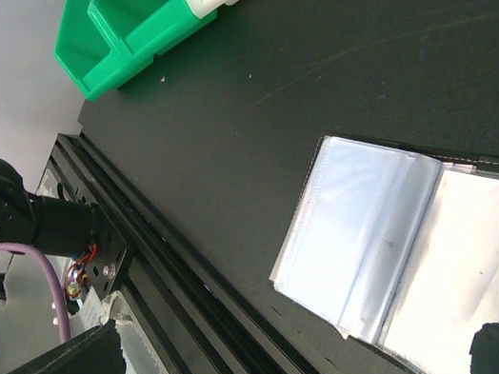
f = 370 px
Aligning the claw with the green tray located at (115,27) in the gripper frame takes 0.187 m left and 0.079 m up.
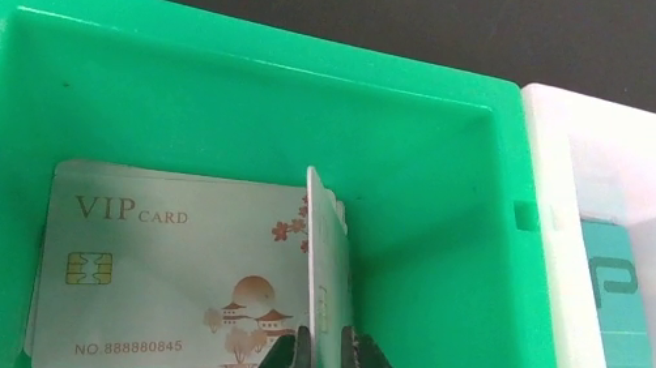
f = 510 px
Aligning the claw with the green tray located at (50,68) in the gripper frame takes 0.056 m left and 0.048 m up.
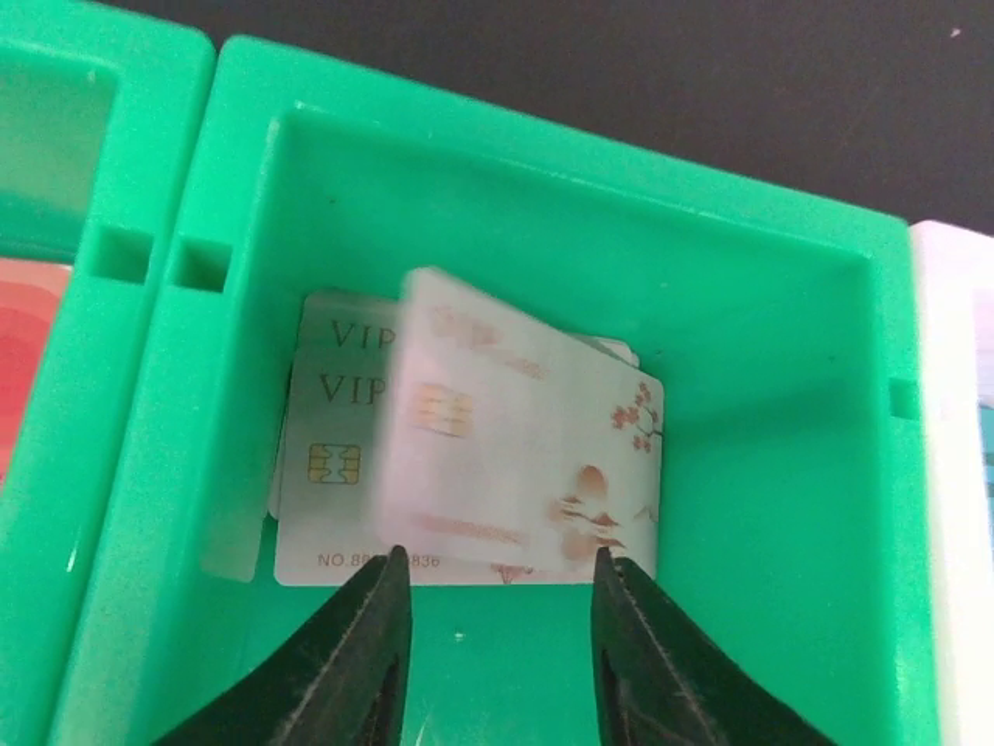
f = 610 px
Aligning the claw with the green two-compartment plastic tray located at (104,86) in the gripper frame takes 0.056 m left and 0.072 m up.
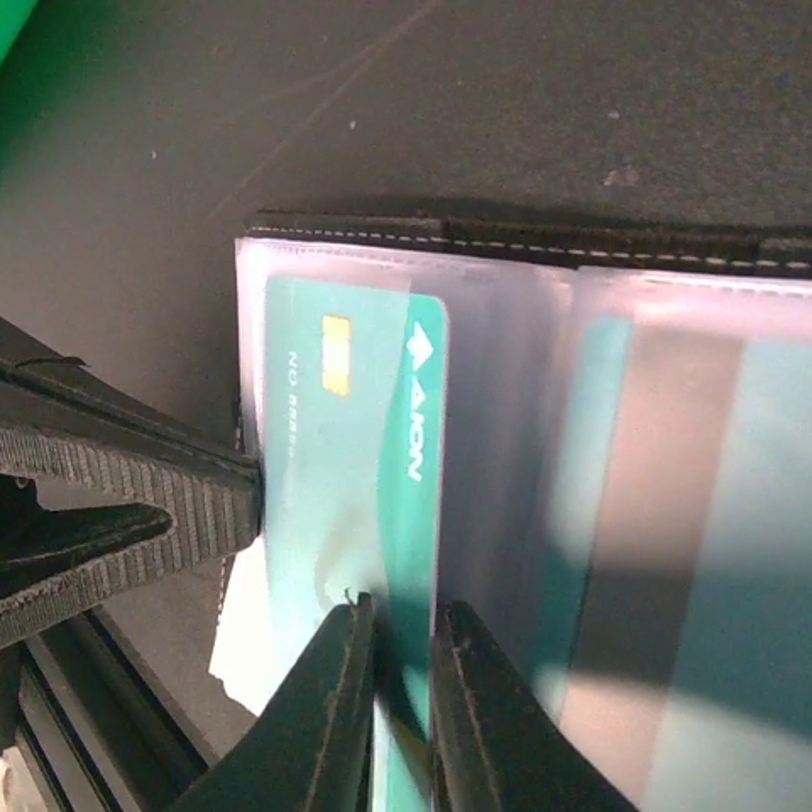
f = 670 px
Aligning the claw with the teal credit card located at (354,367) in the gripper frame takes 0.008 m left and 0.031 m up.
